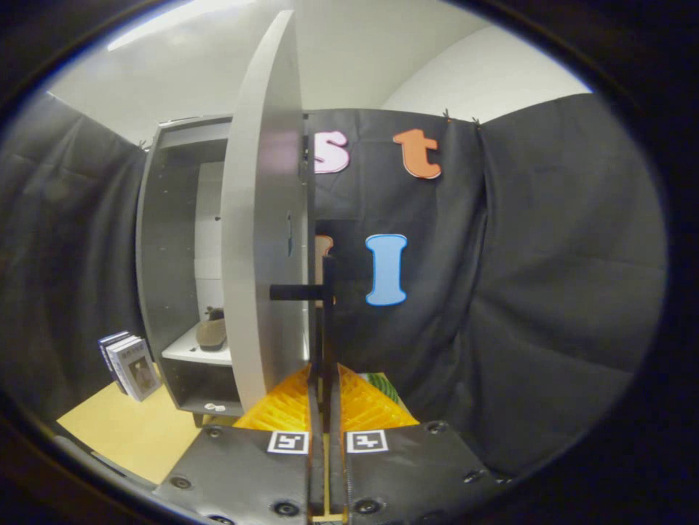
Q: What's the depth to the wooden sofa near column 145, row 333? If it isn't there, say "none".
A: none
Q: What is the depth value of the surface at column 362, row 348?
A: approx. 35.4 inches
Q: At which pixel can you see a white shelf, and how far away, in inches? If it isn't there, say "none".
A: column 195, row 351, 16.8 inches
